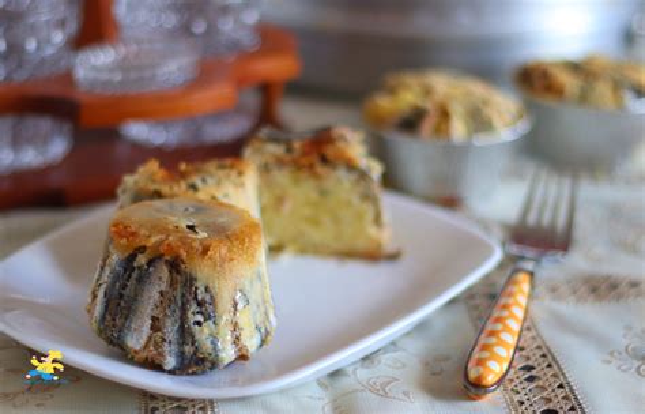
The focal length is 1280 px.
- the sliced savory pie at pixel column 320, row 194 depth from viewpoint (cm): 54.0
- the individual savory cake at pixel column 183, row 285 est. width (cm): 5.8
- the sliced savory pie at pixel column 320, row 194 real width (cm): 5.8
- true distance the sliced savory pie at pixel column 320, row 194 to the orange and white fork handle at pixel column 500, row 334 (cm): 12.2
